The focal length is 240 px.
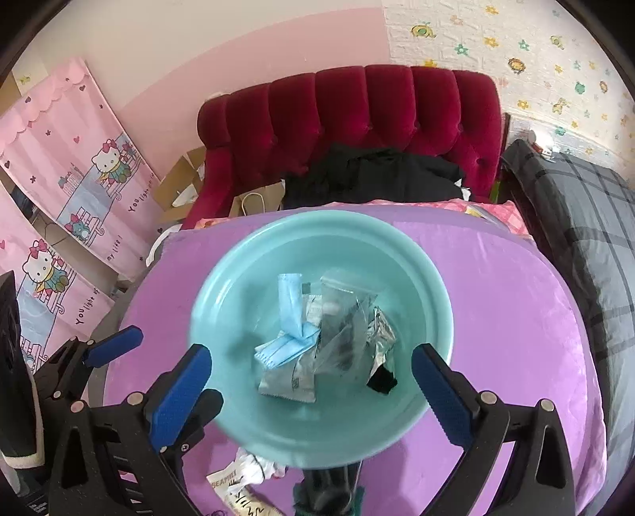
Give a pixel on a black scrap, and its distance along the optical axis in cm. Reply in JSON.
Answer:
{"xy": [381, 382], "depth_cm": 23.3}

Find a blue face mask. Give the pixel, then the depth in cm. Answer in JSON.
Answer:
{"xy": [289, 329], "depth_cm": 26.5}

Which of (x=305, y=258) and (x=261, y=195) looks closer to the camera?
(x=305, y=258)

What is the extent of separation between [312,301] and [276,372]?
10.2 cm

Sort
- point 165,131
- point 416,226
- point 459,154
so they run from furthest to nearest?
point 165,131 > point 459,154 > point 416,226

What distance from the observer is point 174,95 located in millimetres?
801

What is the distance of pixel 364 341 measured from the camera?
10.41 inches

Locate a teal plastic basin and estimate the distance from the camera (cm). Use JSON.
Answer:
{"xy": [222, 286], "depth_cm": 28.4}

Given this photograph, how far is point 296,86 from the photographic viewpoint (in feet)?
2.309

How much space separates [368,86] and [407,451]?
979 millimetres

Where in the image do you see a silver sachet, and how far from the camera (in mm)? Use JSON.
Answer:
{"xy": [286, 385], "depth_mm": 257}

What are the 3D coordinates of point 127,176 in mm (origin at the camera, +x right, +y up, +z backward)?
(-1021, 546, -976)

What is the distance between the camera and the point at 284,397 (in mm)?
266

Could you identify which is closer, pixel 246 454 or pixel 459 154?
pixel 246 454

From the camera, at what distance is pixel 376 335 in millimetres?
269

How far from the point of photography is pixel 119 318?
0.388 meters

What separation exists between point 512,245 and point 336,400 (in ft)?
1.139

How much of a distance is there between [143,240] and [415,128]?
56.71 inches

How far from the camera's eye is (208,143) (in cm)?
88.3

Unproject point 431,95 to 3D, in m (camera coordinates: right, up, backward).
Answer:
(0.417, 0.639, -0.613)

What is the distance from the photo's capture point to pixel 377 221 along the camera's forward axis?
25.9 cm
